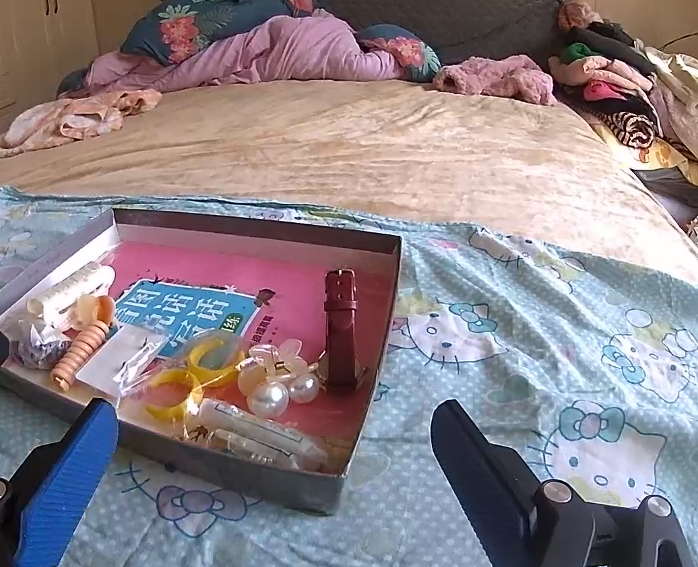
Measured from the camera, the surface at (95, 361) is 0.23 meters away.
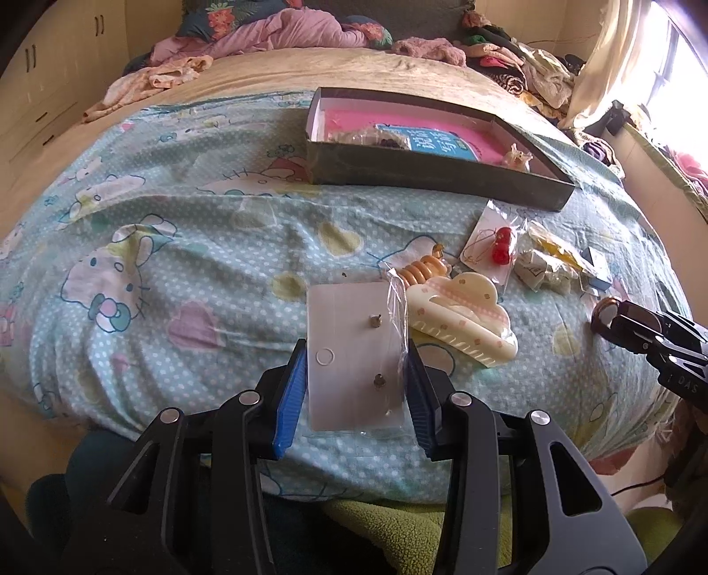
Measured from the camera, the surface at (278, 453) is 0.06 meters away.
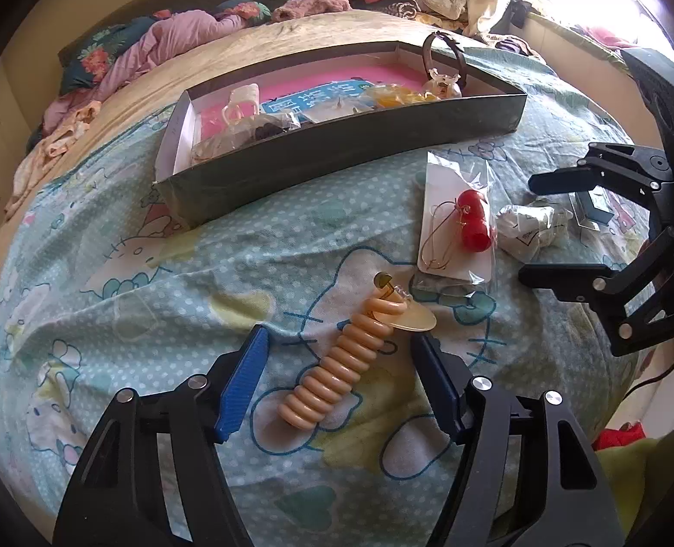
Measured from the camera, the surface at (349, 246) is 0.13 meters away.
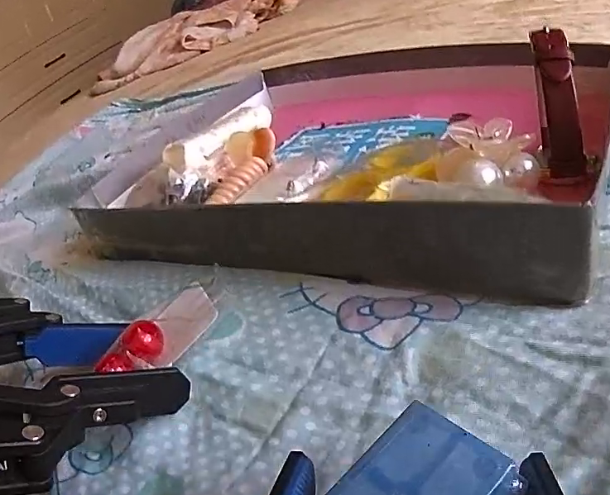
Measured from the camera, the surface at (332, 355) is 0.18 meters away.
